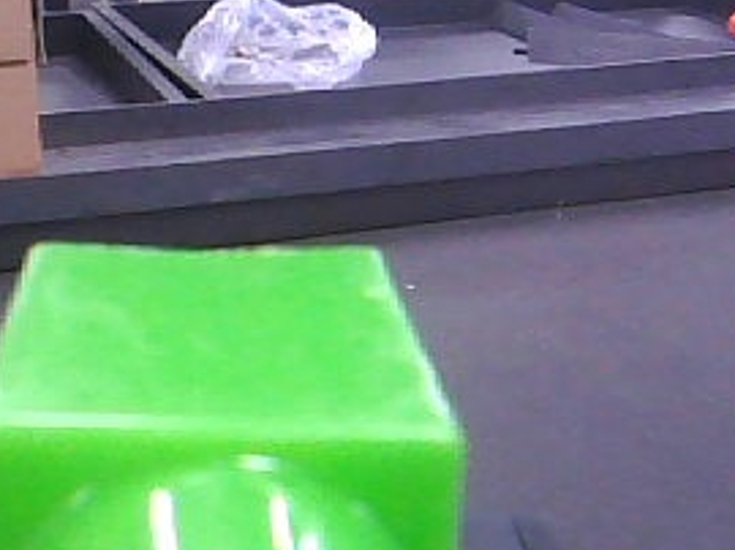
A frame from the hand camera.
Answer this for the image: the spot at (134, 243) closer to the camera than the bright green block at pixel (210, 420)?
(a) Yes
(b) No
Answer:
b
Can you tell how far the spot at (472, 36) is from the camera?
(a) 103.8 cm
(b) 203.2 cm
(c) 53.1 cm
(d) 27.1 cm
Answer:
b
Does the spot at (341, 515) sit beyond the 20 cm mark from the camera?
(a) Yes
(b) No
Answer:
b
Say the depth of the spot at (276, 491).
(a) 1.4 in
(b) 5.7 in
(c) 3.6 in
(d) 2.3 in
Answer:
c
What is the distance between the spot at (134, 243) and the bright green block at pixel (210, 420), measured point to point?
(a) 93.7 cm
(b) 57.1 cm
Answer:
a
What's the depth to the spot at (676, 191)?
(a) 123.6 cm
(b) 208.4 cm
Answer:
a
